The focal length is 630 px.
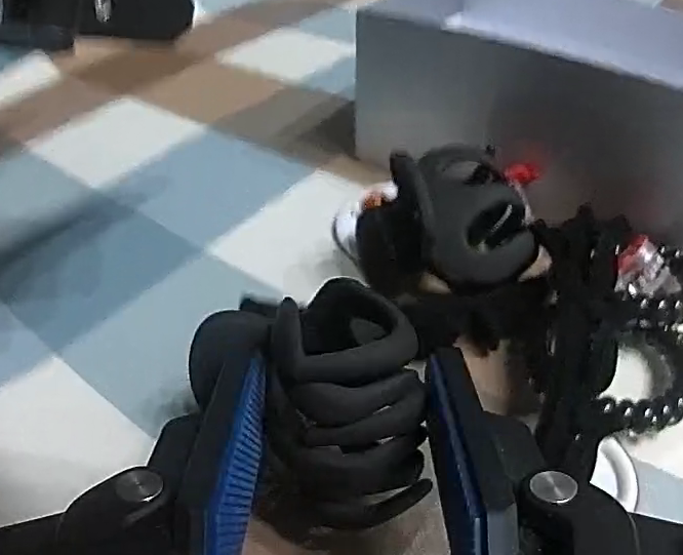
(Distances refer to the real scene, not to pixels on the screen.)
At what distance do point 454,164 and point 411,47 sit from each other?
52 millimetres

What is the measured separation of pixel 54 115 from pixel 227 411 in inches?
9.87

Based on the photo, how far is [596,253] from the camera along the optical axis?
6.17 inches

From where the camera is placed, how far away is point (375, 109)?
0.755 ft

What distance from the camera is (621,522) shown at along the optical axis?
0.230 feet

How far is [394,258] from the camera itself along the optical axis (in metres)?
0.183

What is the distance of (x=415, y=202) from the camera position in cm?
16.8

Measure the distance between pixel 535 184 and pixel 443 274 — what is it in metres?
0.067

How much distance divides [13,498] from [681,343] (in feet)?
0.586

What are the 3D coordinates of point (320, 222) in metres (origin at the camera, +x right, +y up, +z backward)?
(-0.007, 0.019, -0.221)

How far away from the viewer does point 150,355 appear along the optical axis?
0.565 ft

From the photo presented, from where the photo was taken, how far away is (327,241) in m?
0.212

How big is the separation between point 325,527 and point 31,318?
0.113 meters

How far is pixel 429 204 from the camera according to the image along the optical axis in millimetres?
164

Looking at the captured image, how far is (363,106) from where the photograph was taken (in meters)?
0.232

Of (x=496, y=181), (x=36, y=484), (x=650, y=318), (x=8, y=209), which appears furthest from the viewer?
(x=8, y=209)

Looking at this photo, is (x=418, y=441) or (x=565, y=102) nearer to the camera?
(x=418, y=441)

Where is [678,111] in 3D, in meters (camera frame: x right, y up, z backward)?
(0.104, 0.049, -0.171)

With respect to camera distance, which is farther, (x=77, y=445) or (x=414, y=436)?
(x=77, y=445)

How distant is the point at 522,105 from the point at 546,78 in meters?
0.013

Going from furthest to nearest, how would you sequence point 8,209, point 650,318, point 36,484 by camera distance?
point 8,209
point 650,318
point 36,484

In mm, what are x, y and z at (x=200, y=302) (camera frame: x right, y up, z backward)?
(-43, -8, -189)

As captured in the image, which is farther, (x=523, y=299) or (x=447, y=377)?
(x=523, y=299)
